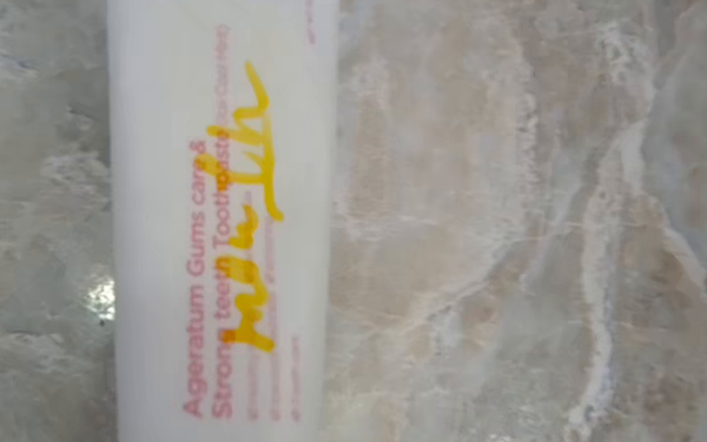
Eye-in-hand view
### Using depth, how far is the spot at 609,353 from the spot at 88,54?
155mm

### How far back from the lens is the spot at 257,438?
76mm

### distance from camera to the yellow handwritten scribble @ 251,221?
77mm

### how far away is the white plastic toothpaste tube @ 221,143 from the camera in this shot
75mm

### Give the depth of the spot at 53,158 relative to the camera.
123mm

### what is the distance from camera to the spot at 88,54 minus the distance to the spot at 126,399
58mm

